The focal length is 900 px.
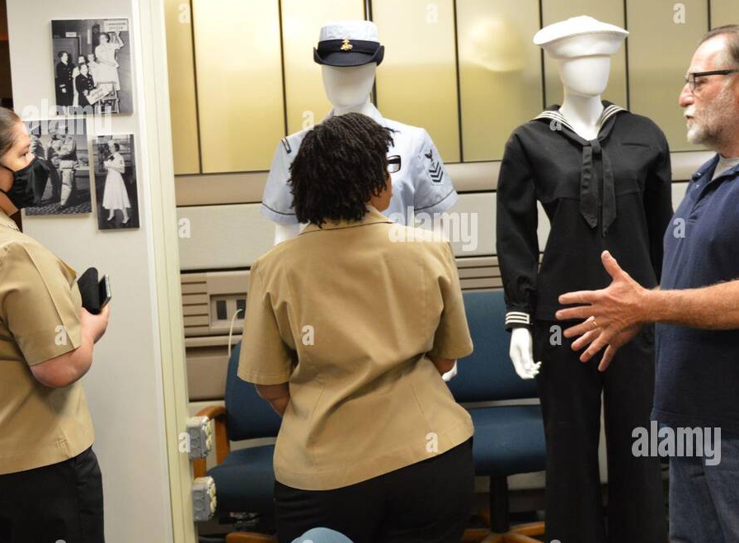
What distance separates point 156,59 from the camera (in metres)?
2.85

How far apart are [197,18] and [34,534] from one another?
8.88 feet

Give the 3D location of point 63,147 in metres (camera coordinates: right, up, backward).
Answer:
(-0.92, 0.38, -2.79)

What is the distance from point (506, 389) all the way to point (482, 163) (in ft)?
3.45

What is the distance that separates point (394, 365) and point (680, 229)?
82cm

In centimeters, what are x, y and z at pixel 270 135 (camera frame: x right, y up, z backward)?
(-46, 64, -426)

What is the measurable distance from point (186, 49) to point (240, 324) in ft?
4.27

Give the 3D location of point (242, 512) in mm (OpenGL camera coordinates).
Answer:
(-481, -912, -3461)

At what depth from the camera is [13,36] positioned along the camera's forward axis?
277 centimetres

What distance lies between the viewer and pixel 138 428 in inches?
112

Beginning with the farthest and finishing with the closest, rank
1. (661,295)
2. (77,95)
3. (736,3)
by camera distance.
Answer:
1. (736,3)
2. (77,95)
3. (661,295)

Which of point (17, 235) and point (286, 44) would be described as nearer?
point (17, 235)

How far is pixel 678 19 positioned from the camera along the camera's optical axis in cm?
429

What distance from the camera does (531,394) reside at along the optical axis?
156 inches

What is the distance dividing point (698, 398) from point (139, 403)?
1674 mm

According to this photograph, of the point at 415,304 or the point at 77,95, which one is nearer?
the point at 415,304

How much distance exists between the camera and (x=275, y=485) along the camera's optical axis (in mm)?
2063

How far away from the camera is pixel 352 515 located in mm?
1991

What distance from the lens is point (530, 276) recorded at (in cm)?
281

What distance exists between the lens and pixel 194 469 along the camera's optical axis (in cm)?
336

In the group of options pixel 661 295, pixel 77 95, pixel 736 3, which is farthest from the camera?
pixel 736 3

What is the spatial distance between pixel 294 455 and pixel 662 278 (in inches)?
40.3

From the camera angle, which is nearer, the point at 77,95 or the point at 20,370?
the point at 20,370
